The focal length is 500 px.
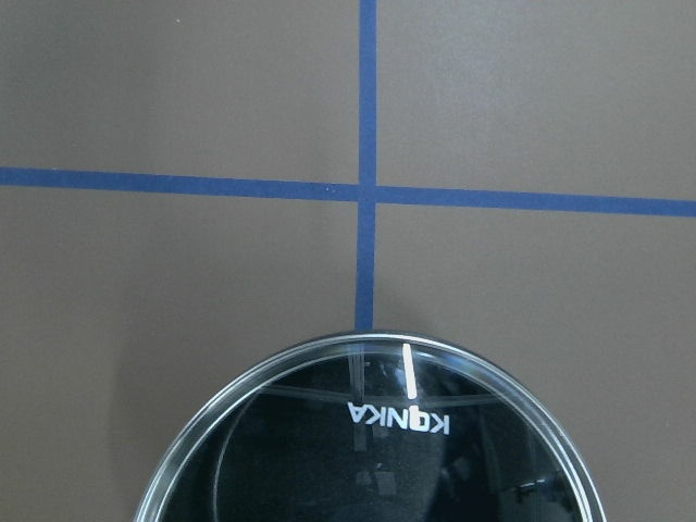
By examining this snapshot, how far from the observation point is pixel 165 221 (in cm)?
28.2

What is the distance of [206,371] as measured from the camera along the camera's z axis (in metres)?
0.274

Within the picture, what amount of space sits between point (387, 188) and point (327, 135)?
4.7 cm

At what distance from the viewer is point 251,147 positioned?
290 millimetres

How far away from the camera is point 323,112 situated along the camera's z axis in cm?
29.4

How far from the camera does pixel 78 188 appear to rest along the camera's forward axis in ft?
0.921

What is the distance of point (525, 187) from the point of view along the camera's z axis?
29.7cm

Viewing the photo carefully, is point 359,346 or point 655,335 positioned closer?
point 359,346

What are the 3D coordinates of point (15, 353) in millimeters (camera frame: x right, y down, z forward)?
(-178, 49, 269)

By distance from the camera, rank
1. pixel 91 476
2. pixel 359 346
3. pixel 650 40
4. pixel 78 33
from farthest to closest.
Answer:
pixel 650 40, pixel 78 33, pixel 91 476, pixel 359 346

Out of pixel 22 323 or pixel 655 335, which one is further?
pixel 655 335

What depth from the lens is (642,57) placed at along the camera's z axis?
31.1cm

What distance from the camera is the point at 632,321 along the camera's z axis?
0.292 metres

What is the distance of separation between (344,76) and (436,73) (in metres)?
0.055

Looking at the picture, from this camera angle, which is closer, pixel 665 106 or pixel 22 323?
pixel 22 323

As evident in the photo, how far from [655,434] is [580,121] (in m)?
0.187

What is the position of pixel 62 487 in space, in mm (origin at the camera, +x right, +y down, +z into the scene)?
(-149, 118, 263)

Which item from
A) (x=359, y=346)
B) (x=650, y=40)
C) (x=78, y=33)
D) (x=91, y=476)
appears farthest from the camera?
(x=650, y=40)

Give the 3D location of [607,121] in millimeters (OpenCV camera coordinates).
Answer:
(157, -86, 305)

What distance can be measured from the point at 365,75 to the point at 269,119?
2.48 inches

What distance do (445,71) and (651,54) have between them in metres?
0.132

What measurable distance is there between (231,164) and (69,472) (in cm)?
18.6

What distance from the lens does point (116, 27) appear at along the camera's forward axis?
292 millimetres
